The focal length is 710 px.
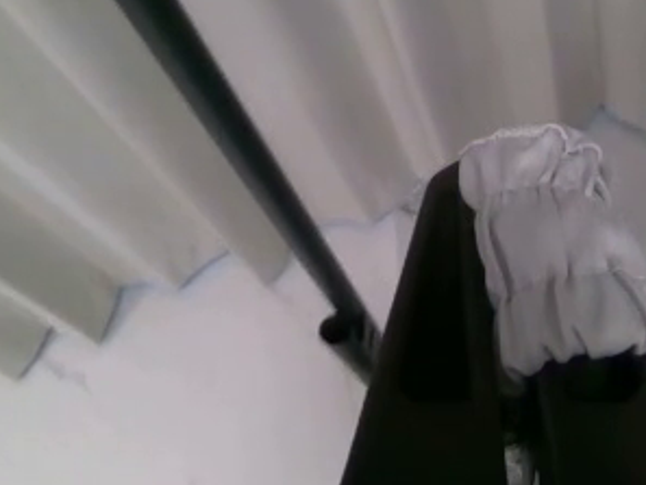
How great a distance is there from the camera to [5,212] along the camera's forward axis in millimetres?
1233

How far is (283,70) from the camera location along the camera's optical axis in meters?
1.084

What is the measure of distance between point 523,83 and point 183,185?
2.016 feet

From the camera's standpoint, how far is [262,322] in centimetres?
140.8

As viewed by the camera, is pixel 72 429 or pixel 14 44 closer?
pixel 14 44

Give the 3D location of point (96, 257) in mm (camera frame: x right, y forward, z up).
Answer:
(-420, 1408, -26)

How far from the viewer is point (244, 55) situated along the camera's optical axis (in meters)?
1.068

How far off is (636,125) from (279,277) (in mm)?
776

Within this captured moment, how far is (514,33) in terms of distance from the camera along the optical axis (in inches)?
44.10

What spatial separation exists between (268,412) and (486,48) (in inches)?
29.69

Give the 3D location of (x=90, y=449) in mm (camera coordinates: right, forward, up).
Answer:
(-423, 1402, -382)

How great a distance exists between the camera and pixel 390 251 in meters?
1.376

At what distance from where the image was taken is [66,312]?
1.421 metres

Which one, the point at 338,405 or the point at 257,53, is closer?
the point at 257,53

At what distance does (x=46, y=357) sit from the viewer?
1537 millimetres

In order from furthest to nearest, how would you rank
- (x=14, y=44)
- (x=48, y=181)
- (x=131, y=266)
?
(x=131, y=266) > (x=48, y=181) > (x=14, y=44)

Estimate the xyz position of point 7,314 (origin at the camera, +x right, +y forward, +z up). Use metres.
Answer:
(-0.586, 1.432, -0.133)

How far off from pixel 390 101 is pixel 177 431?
717 millimetres

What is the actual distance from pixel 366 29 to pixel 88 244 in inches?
25.99

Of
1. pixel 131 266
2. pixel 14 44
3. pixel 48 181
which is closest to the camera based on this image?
pixel 14 44

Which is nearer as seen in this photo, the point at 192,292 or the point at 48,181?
the point at 48,181

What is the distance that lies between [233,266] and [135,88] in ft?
1.750

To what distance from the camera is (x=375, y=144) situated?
4.228 feet
